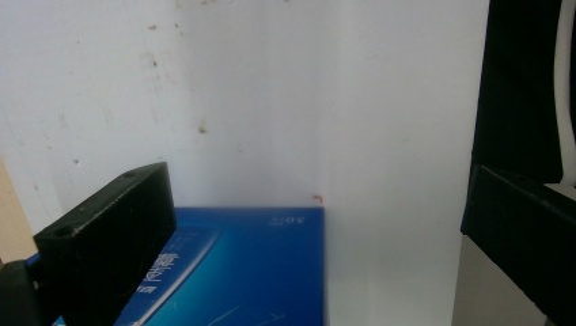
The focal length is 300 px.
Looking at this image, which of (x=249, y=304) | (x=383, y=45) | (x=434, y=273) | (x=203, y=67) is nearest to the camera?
(x=249, y=304)

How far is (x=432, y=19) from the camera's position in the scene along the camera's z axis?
0.796 feet

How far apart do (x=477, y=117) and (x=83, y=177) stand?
410mm

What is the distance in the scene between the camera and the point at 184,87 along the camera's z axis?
0.284 m

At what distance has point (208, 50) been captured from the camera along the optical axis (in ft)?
0.886

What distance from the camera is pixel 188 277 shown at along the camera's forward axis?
0.213 meters

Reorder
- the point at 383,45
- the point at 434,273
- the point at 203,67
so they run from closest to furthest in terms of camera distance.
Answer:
1. the point at 383,45
2. the point at 203,67
3. the point at 434,273

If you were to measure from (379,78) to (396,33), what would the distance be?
38 millimetres

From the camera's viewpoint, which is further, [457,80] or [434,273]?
[434,273]

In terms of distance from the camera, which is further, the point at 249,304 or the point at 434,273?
the point at 434,273

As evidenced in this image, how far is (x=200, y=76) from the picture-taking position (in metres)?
0.278

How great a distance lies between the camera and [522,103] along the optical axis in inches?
10.09

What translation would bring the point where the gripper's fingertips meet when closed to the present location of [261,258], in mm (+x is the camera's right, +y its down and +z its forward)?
(-30, 67, 115)

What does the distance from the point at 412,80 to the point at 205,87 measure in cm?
18.9

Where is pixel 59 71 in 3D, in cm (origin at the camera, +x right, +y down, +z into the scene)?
(-22.9, -9.2, 29.2)

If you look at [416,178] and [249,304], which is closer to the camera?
[249,304]

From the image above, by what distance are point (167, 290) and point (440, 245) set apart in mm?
265

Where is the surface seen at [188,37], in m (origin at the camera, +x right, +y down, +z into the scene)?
(-0.092, -0.115, 0.268)

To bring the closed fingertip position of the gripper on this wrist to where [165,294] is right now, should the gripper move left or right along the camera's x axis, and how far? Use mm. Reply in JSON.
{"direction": "left", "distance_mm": 93}

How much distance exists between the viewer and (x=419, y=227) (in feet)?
0.998

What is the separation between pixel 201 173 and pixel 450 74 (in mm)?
254

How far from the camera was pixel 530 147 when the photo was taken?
10.55 inches

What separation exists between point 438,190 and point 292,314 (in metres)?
0.194

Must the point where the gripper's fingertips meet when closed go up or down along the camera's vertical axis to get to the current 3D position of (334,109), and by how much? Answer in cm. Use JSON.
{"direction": "up", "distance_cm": 5.8}

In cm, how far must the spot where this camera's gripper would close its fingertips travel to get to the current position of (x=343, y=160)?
18.2

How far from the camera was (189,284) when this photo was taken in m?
0.207

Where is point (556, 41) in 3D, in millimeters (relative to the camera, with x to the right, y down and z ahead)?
(219, -100, 240)
